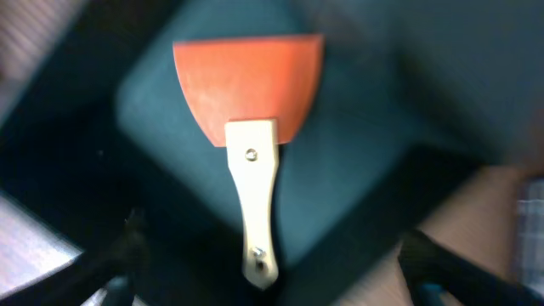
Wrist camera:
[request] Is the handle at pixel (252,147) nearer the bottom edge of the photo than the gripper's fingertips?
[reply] No.
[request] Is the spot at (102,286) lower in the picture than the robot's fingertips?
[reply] Yes.
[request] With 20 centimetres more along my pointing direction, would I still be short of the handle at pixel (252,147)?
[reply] No.
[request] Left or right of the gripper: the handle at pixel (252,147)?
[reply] Left.
